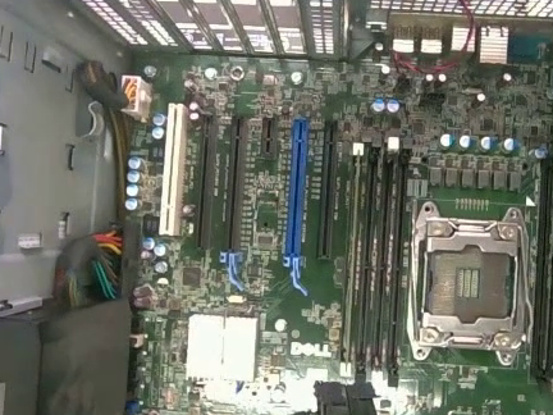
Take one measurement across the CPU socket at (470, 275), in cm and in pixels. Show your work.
Actual size ~ 8.3 cm
Opposite edges: (467, 348), (474, 220)
Size in the image = sqrt((474 - 467)**2 + (348 - 220)**2) = 128 px
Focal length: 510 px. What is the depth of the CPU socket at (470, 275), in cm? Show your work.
Depth = focal length * actual size / size in the image = 510 * 8.3 / 128 = 33.1 cm
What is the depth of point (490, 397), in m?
0.327
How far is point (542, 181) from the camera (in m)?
0.330
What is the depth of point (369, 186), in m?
0.332
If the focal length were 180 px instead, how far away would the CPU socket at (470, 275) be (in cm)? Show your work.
Depth = focal length * actual size / size in the image = 180 * 8.3 / 128 = 11.7 cm
